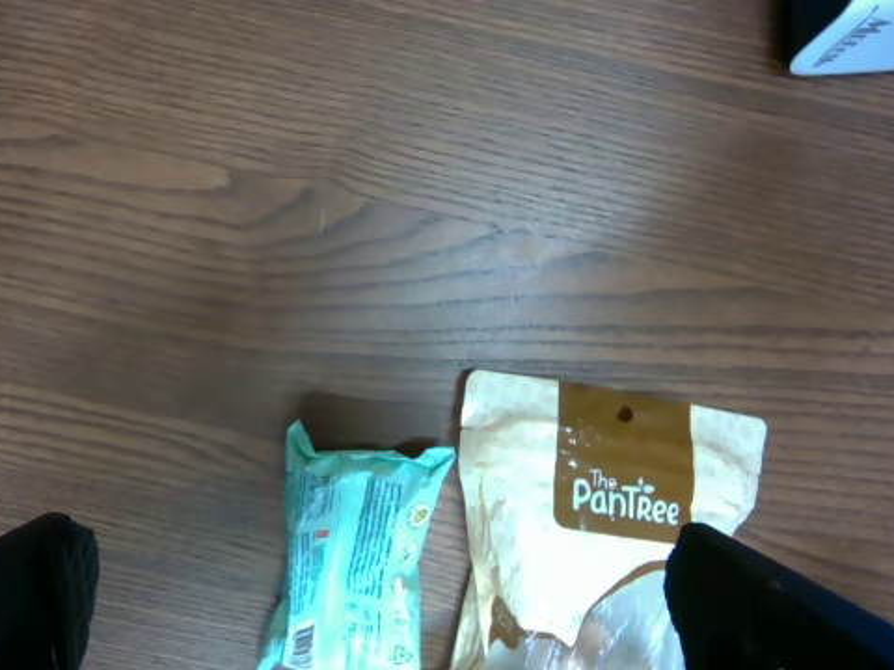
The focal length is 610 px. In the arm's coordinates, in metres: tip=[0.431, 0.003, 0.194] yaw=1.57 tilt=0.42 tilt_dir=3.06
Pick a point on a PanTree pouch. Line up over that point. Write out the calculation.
PanTree pouch: pixel (595, 466)
Spot straight below the gripper: (360, 390)
Gap right in the image ≈ 0.107 m
Gap up in the image ≈ -0.031 m
Image right, in the arm's axes = (cos(yaw), sin(yaw)) = (cos(1.57), sin(1.57)) = (0.001, 1.000)
Image up, in the arm's axes = (-sin(yaw), cos(yaw)) = (-1.000, 0.001)
Move = gap right × image right + gap up × image up = 0.107 × (0.001, 1.000) + (-0.031) × (-1.000, 0.001) = (0.031, 0.107) m
New position = tip + move = (0.431, 0.003) + (0.031, 0.107) = (0.462, 0.110) m
Distance to move = √(0.031² + 0.107²) = 0.111 m
Lined up before moving (within 0.02 m)? 0.111 ≥ 0.02, so no
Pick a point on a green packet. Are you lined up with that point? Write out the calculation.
Green packet: pixel (364, 494)
Spot straight below the gripper: (360, 390)
Gap right in the image ≈ 0.002 m
Gap up in the image ≈ -0.043 m
Image right, in the arm's axes = (cos(yaw), sin(yaw)) = (cos(1.57), sin(1.57)) = (0.001, 1.000)
Image up, in the arm's axes = (-sin(yaw), cos(yaw)) = (-1.000, 0.001)
Move = gap right × image right + gap up × image up = 0.002 × (0.001, 1.000) + (-0.043) × (-1.000, 0.001) = (0.043, 0.002) m
New position = tip + move = (0.431, 0.003) + (0.043, 0.002) = (0.474, 0.005) m
Distance to move = √(0.043² + 0.002²) = 0.043 m
Lined up (within 0.02 m)? 0.043 ≥ 0.02, so no
